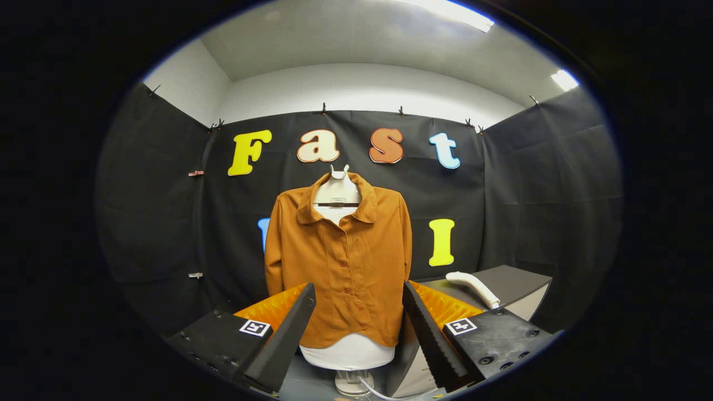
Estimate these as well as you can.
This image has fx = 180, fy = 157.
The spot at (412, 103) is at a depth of 1075 millimeters.
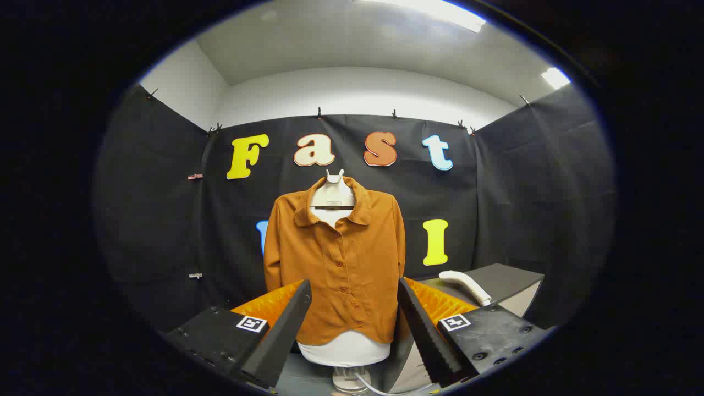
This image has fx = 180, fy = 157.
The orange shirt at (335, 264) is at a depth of 494 millimeters.
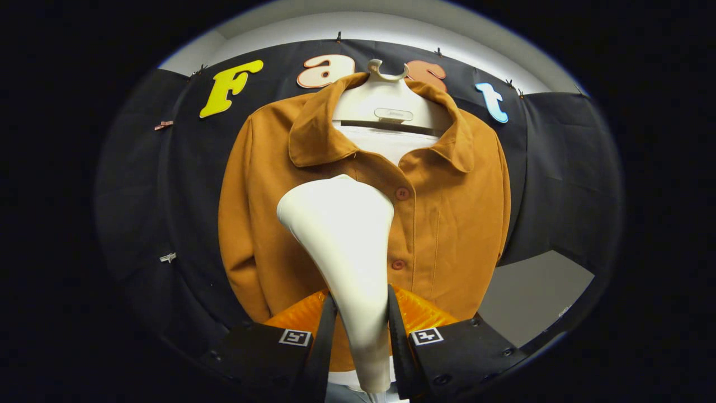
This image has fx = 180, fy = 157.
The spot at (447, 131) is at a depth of 180 millimeters.
